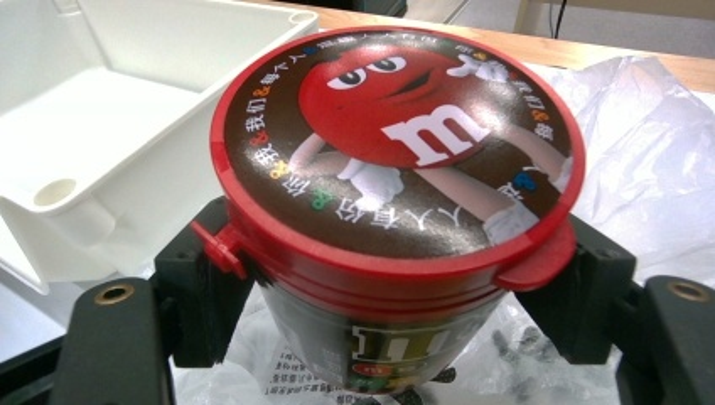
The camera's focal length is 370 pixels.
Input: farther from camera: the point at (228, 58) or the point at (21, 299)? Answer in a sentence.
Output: Comparing how far the point at (228, 58) and the point at (21, 299) are from the camera, the farther is the point at (228, 58).
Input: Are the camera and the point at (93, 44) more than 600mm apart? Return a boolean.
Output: false
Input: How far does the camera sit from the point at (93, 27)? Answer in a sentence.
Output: The point at (93, 27) has a depth from the camera of 358mm.
